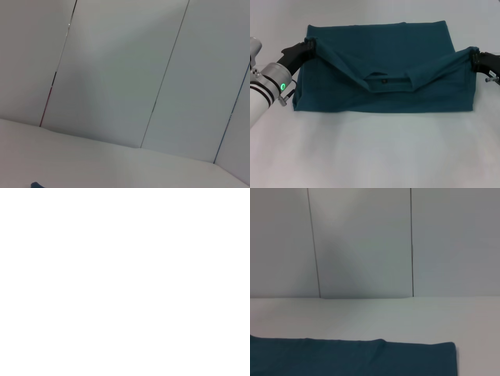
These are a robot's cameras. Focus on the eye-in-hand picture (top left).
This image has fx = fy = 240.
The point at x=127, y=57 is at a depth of 88.0 centimetres.
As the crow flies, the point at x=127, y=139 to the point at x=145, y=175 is 23.8 centimetres.
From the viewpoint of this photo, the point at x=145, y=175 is 70.3 centimetres away.
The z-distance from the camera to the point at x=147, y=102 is 92.9 centimetres.
